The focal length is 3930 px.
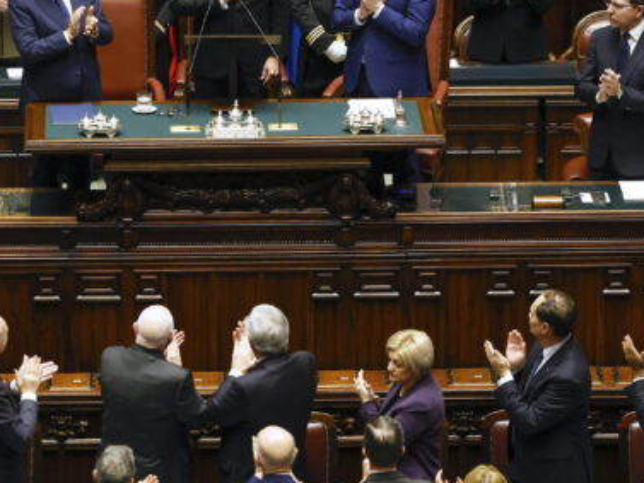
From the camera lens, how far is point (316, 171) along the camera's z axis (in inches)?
705

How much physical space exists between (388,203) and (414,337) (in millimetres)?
2630

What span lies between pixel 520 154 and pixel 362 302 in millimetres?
4375

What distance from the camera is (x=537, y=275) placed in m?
18.0

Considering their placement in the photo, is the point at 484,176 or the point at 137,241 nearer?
the point at 137,241

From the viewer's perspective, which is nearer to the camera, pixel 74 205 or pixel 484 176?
pixel 74 205

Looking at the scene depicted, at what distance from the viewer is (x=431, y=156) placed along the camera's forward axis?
20.2m

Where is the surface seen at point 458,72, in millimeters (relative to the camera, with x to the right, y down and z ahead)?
(771, -954, 22205)

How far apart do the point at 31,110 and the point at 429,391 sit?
387cm

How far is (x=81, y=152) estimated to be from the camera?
17.9 m

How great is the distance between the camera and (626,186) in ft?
60.9

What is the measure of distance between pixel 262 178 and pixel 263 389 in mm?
2642

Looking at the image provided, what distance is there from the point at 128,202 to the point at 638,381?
2.99m

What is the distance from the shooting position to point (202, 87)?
2138cm

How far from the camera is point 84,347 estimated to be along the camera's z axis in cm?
1800

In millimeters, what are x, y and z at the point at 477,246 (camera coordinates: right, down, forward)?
(709, 23, 17959)

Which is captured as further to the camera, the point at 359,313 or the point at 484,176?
the point at 484,176

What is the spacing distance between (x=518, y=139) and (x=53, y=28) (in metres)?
3.91

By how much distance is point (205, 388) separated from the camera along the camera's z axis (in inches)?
690

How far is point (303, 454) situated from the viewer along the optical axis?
15916mm

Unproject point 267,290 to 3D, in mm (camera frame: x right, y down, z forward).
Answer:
(-250, 227, 18001)
